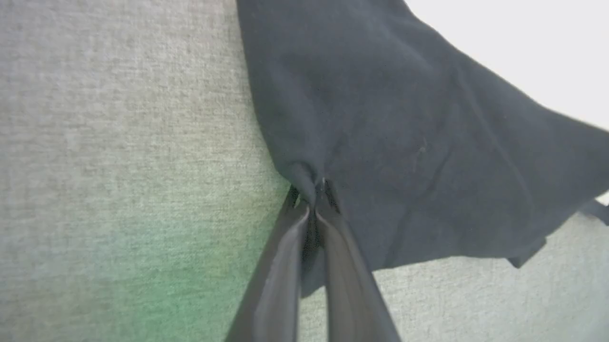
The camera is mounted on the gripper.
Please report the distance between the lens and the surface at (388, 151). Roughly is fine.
I'd say 120 millimeters.
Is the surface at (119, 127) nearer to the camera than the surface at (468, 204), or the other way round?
The surface at (119, 127).
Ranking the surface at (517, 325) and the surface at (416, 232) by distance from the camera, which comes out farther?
The farther one is the surface at (517, 325).
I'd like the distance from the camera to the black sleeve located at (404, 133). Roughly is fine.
Estimated at 123 millimeters.
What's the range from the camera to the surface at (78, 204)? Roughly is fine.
It's roughly 76 millimeters from the lens.
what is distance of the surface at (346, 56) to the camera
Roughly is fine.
I'd estimate 109 millimeters.
